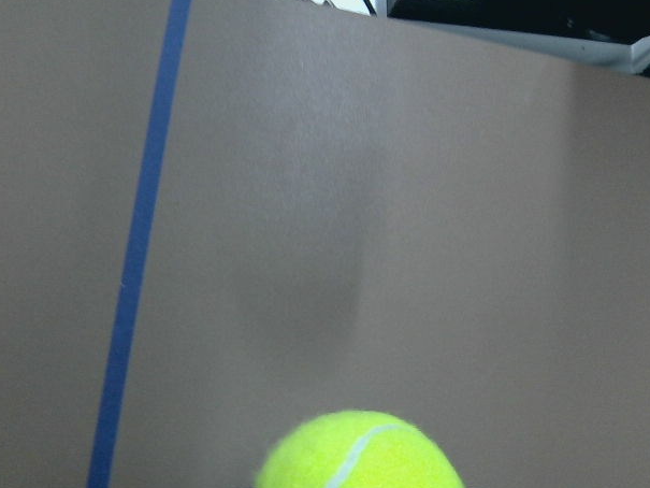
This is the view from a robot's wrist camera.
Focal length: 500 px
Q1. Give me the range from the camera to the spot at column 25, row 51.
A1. about 9.9 in

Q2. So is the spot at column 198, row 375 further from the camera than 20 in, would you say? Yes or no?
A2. no

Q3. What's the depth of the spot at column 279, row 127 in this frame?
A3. about 10.7 in

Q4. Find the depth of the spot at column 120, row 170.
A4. about 10.0 in

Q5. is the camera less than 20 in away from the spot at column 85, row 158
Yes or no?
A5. yes

